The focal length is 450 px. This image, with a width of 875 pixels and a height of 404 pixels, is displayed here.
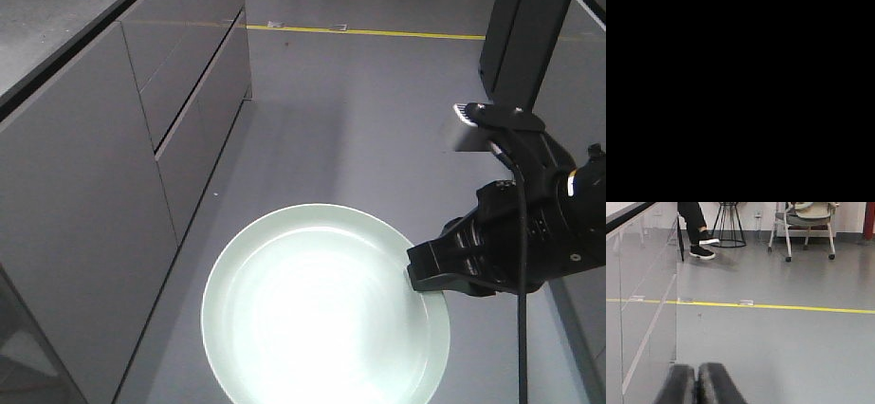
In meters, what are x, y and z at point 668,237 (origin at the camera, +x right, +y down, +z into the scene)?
(-0.303, -0.280, 1.900)

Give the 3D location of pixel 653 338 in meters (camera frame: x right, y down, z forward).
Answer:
(-0.303, 0.127, 1.567)

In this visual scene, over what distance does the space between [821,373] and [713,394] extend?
2.387 metres

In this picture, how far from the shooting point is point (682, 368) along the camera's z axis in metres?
0.110

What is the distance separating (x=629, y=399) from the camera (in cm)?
118.9

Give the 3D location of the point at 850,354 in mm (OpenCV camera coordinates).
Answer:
(601, 287, 2678)

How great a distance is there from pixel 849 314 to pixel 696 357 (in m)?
1.339

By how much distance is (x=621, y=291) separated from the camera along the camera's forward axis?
1057 millimetres

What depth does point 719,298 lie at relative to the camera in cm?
358.3

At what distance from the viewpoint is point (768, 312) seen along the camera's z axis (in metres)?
3.316

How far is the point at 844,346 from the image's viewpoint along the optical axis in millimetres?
2808

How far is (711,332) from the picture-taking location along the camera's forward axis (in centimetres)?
287.1

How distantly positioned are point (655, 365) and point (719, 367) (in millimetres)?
1609

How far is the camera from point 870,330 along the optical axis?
3.078m

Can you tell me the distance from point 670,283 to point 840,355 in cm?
113.0

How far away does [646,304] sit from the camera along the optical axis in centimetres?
140.2

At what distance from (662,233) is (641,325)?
1.664ft
